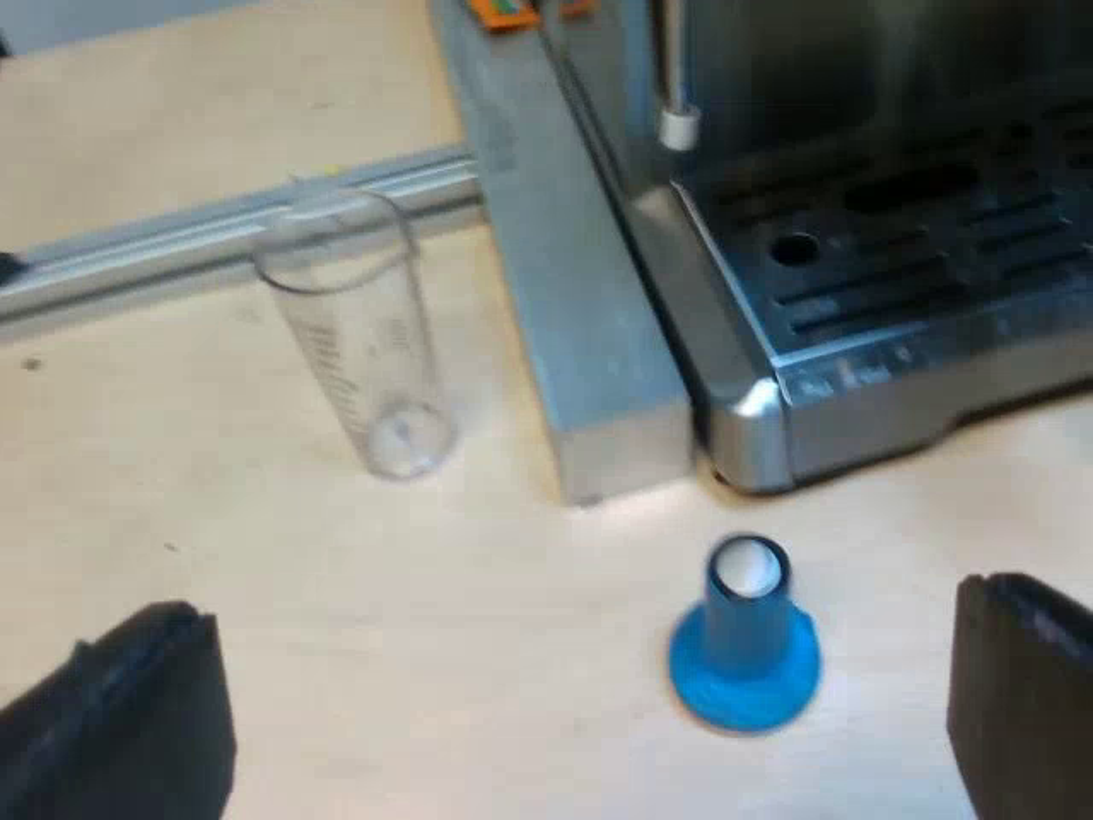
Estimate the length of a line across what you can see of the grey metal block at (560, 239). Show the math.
Physical span ≈ 5.0 cm
Edges: (501, 255), (618, 224)
Span in pixels = sqrt((618 - 501)^2 + (255 - 224)^2) = 121 px
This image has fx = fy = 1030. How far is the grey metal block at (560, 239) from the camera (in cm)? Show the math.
Depth = focal length * physical span / span in pixels = 1030 * 5.0 / 121 = 42.6 cm
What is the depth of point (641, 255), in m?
0.418
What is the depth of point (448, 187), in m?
0.500
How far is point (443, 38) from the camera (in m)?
0.538
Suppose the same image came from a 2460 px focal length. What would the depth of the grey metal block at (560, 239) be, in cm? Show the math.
Depth = focal length * physical span / span in pixels = 2460 * 5.0 / 121 = 101.7 cm
